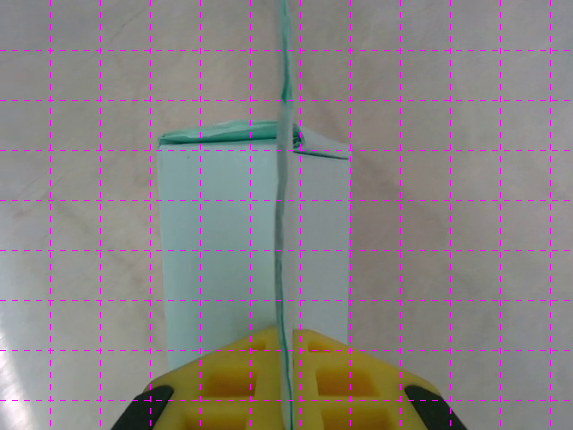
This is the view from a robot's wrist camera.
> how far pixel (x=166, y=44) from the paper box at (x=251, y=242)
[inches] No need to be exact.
8
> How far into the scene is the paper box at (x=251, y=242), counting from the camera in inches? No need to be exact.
4
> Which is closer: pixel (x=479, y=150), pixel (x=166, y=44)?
pixel (x=166, y=44)
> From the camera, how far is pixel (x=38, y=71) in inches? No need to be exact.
8
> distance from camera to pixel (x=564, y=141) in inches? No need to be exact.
13
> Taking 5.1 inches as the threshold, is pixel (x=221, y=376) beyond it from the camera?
No
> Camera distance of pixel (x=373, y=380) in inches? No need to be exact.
3
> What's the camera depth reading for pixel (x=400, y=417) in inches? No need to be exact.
2
